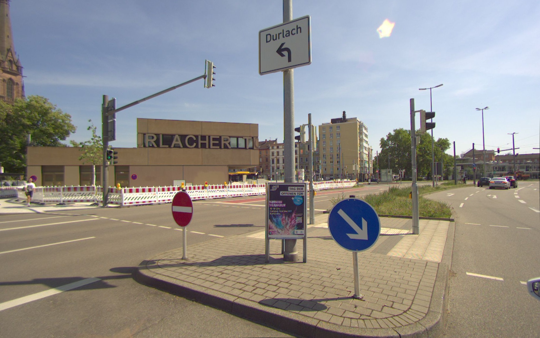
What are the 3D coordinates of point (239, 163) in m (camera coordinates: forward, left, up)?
(31.89, 3.74, 0.82)

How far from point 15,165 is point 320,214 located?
7360 centimetres

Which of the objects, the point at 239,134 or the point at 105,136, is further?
the point at 239,134

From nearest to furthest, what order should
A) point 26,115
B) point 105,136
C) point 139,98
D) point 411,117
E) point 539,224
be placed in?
point 411,117, point 539,224, point 139,98, point 105,136, point 26,115

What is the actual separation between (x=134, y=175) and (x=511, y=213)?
1145 inches

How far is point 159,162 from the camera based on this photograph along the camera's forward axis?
2888 cm

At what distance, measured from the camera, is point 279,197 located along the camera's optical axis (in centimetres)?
448

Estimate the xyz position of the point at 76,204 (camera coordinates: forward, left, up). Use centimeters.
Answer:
(1532, 1082, -177)

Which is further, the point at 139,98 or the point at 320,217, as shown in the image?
the point at 139,98

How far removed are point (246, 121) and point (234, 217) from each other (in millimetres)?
23116

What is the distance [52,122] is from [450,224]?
82306 mm

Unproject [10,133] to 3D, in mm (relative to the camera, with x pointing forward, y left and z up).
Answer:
(63667, 60161, 8255)

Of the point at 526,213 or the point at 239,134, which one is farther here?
the point at 239,134

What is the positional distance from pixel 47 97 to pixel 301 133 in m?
79.8

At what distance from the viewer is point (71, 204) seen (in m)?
15.2

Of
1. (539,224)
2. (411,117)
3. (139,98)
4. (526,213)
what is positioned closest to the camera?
(411,117)

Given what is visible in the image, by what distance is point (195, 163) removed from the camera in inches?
1181

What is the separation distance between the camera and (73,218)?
31.2 ft

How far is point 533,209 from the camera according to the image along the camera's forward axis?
12.3 meters

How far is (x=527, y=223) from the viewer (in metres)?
8.79

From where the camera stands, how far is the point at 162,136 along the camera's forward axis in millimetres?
29258

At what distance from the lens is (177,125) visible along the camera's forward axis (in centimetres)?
2955

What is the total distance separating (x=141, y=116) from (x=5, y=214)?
62.3ft
